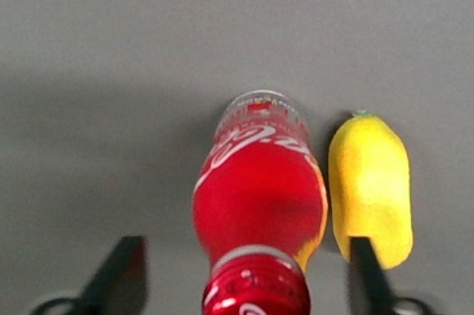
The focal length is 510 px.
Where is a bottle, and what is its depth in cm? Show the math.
Pixel: (260, 194)
Opposite edges: (198, 238), (321, 238)
Apparent size = 321 − 198 = 123 px
True size ≈ 4.1 cm
Distance from the camera = focal length × true size / apparent size = 510 × 4.1 / 123 = 17.0 cm
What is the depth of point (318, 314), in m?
0.313
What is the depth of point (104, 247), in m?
0.302
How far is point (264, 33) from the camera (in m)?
0.281
